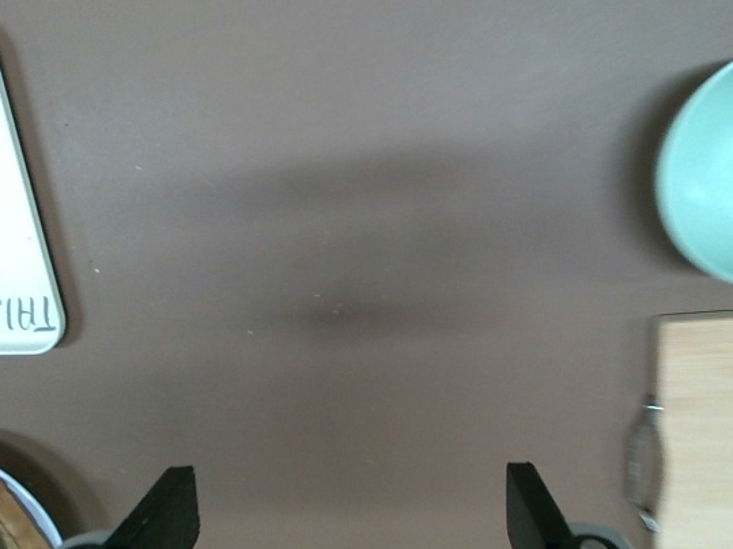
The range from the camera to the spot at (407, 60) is 34 centimeters.
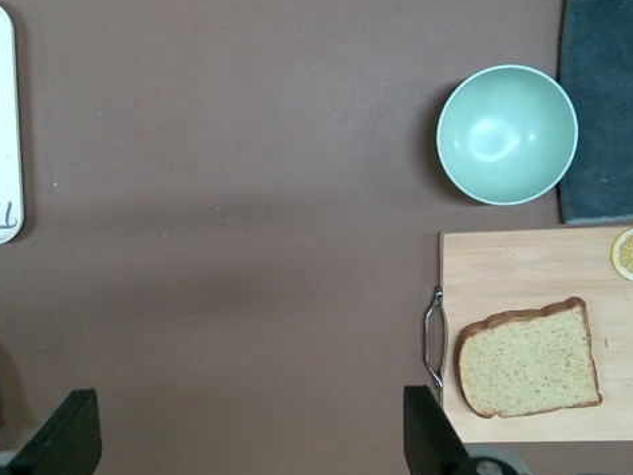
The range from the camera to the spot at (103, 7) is 52 centimeters.
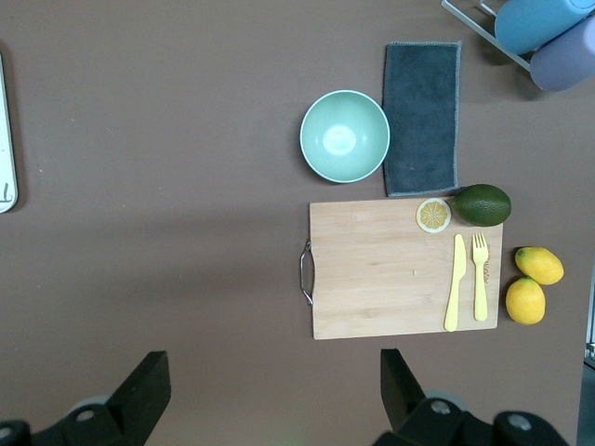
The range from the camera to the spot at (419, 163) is 59 centimeters.
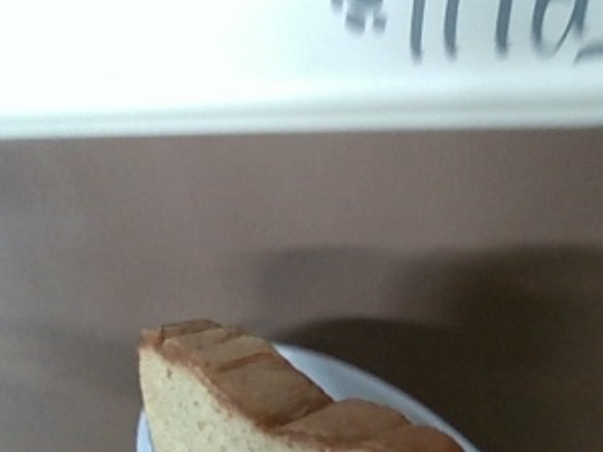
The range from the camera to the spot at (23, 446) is 50 centimeters.
